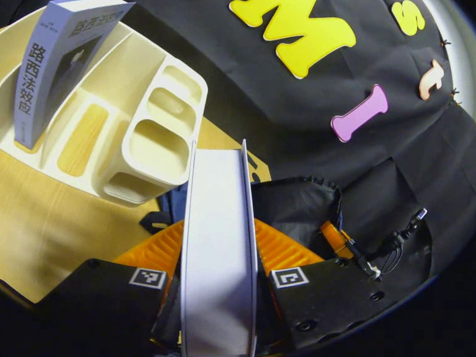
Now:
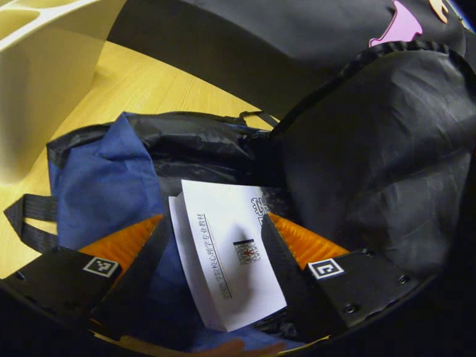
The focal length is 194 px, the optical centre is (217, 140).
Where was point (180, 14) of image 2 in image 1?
[211, 76]
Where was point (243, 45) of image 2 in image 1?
[245, 107]
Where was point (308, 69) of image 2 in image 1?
[281, 129]
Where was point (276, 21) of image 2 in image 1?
[273, 96]
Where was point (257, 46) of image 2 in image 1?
[254, 109]
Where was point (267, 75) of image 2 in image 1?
[253, 127]
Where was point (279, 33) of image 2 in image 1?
[271, 104]
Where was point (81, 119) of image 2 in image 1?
hidden
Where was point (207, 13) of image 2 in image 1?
[230, 81]
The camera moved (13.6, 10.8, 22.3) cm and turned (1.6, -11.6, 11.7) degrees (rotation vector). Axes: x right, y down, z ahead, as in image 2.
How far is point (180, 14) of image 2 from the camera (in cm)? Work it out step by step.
In image 1: (211, 76)
Lens distortion: too large to triangulate
Depth ≈ 33.7 cm
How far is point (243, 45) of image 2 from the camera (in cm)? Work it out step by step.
In image 1: (245, 107)
Lens distortion: too large to triangulate
Depth ≈ 39.2 cm
